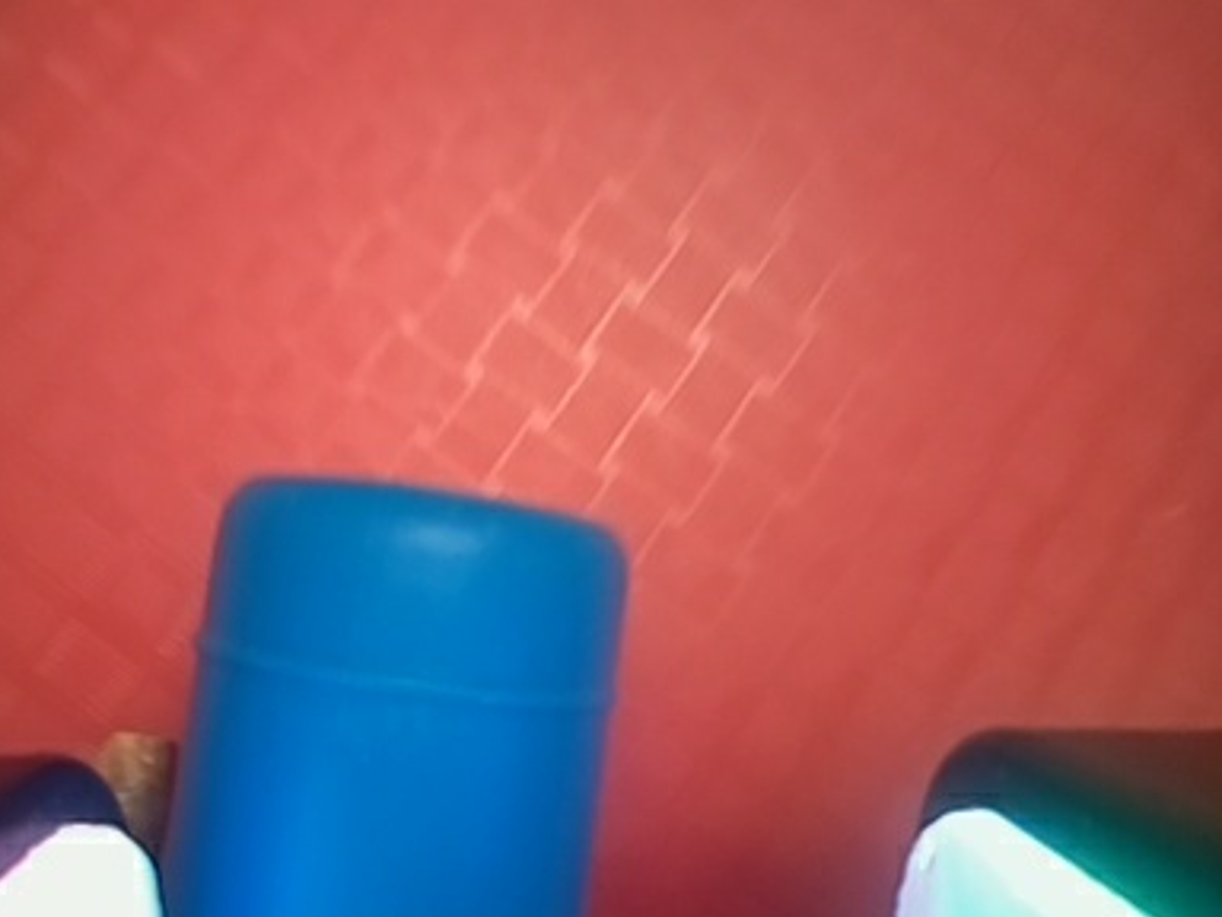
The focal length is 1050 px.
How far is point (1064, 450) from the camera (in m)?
0.119
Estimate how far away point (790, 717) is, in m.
0.113
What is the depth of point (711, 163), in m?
0.121
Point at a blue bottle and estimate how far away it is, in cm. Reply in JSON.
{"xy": [408, 644], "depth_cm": 7.8}
